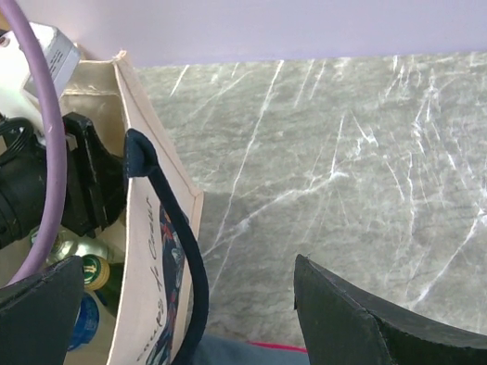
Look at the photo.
The Chang bottle at pixel (104, 277) is located 6 inches from the end effector's fingertips.
With respect to the fingers, the canvas bag at pixel (133, 352) is located on the left.
